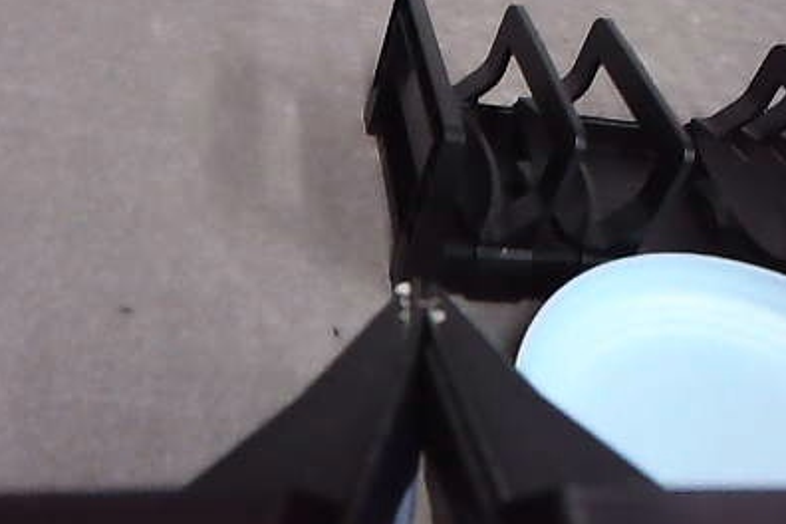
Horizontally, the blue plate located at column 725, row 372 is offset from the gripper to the right.
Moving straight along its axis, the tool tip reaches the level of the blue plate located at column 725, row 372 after 18.8 cm.
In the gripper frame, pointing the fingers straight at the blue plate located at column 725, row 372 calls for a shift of 12.1 cm right and 14.3 cm down.
